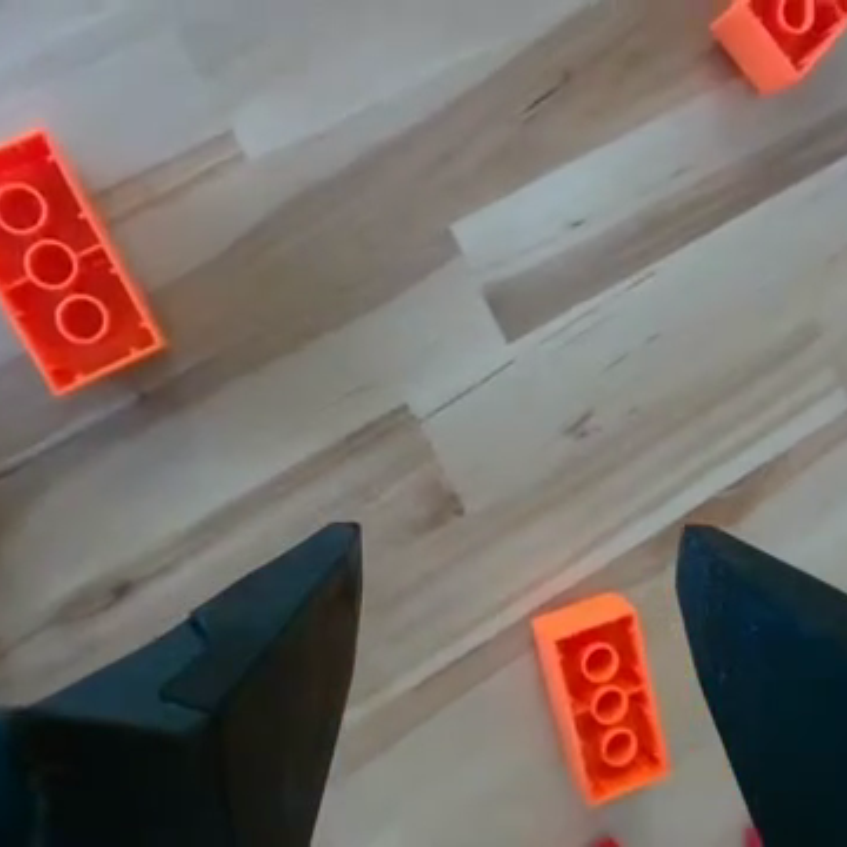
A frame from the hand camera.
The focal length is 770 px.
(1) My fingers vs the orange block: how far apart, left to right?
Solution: My estimate is 3.7 cm to the right.
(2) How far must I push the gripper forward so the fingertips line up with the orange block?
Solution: 11.7 cm more.
